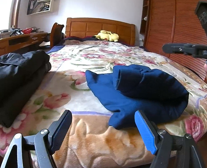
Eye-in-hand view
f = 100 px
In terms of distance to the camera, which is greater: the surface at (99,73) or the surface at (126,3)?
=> The surface at (126,3), by depth.
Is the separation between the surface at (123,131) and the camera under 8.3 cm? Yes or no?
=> no
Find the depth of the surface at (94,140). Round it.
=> Estimated at 16 cm.
